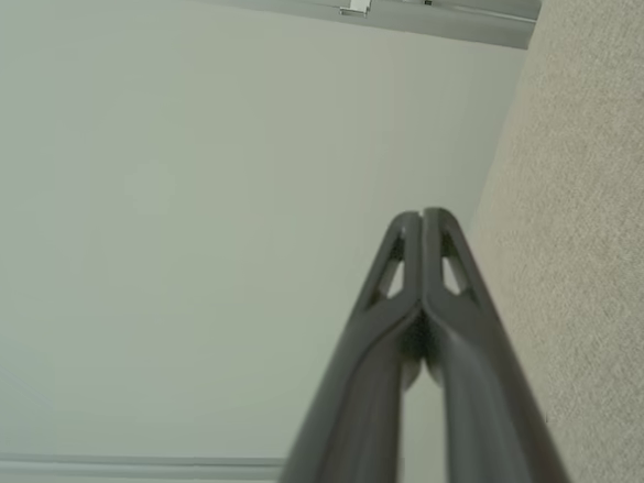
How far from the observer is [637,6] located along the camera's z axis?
0.684 feet

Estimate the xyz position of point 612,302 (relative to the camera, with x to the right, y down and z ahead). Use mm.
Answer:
(121, 26, 216)

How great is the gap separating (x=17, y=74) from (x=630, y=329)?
762 millimetres

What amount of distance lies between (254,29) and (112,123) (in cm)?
23.4

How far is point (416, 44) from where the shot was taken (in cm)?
66.3

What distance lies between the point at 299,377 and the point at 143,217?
0.406 m

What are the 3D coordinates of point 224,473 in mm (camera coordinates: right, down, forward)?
(-185, 452, 1152)

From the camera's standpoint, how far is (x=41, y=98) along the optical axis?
0.739 metres

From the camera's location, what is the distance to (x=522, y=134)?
1.118 ft

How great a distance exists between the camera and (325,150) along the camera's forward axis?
76.3 centimetres

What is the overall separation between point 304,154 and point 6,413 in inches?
30.67

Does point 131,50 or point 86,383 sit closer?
point 131,50

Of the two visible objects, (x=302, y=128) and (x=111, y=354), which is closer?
(x=302, y=128)

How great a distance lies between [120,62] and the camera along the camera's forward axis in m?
0.706

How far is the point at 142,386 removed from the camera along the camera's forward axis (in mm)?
1053

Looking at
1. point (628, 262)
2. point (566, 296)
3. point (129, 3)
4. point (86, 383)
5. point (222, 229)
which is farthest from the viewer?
point (86, 383)

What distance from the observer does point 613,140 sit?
221 mm

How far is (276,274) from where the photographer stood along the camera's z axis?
0.895 metres

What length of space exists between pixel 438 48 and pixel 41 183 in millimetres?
579

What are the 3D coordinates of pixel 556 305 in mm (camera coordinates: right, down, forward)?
(119, 33, 268)

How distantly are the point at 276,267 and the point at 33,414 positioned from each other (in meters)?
0.575

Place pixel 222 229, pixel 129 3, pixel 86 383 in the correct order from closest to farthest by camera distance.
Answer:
pixel 129 3 < pixel 222 229 < pixel 86 383
